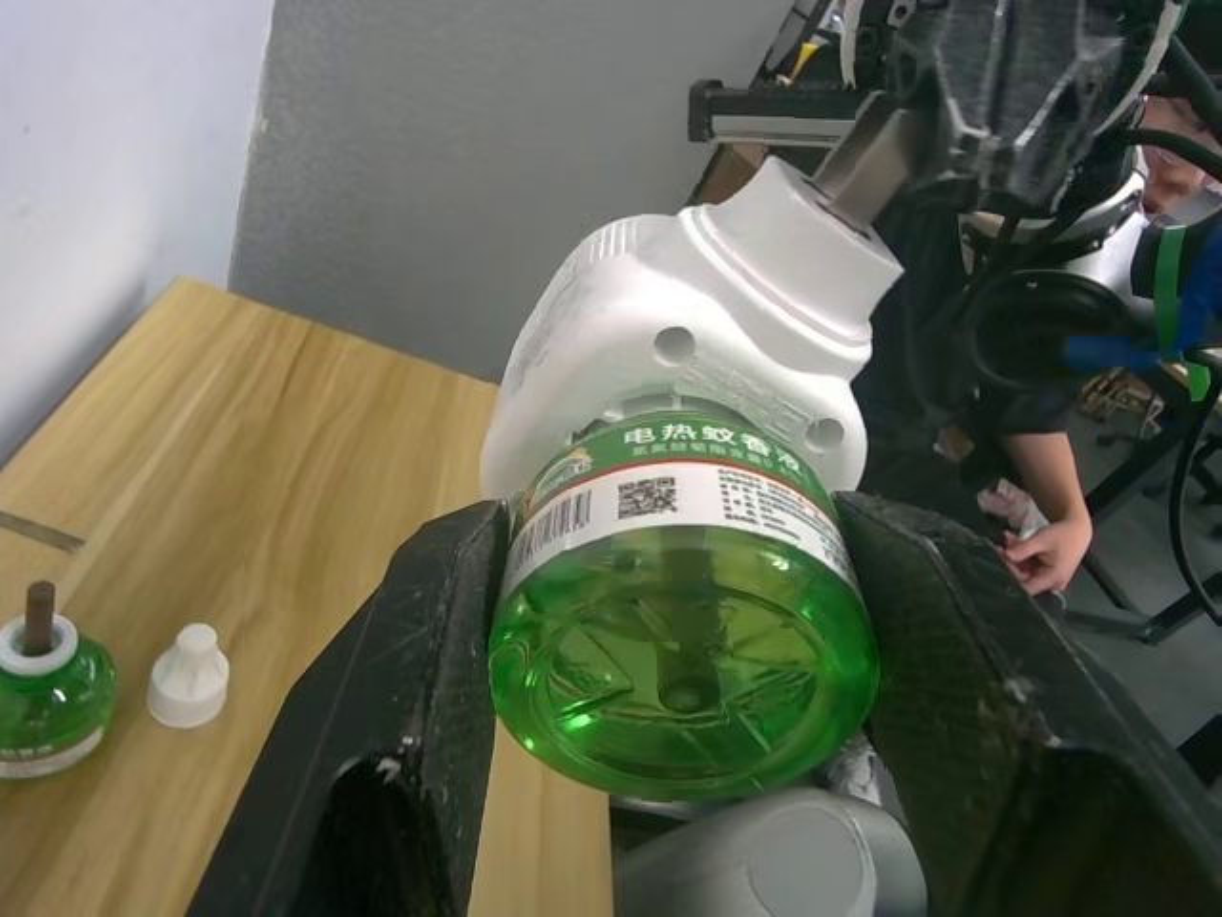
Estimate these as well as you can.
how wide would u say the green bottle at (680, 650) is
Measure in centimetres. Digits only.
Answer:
3.8
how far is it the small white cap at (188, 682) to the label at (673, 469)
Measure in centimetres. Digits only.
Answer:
26.2
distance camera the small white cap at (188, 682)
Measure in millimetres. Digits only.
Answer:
275
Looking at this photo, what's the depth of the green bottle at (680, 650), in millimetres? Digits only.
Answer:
80
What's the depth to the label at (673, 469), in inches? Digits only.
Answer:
3.2
